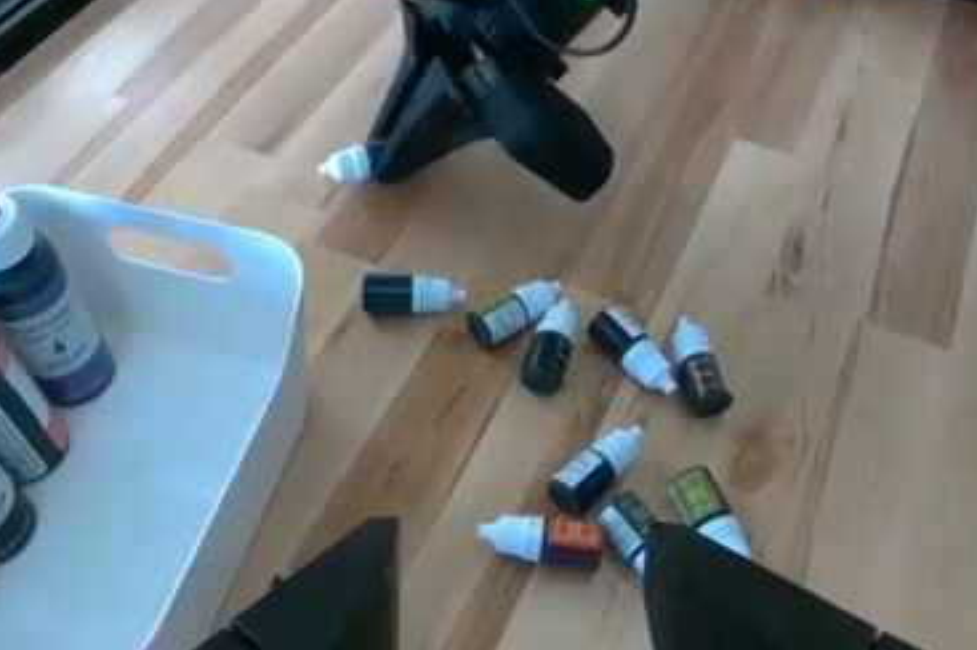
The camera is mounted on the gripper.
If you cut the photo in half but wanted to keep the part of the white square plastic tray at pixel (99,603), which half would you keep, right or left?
Left
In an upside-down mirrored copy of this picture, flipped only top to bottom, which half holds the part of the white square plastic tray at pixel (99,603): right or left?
Left
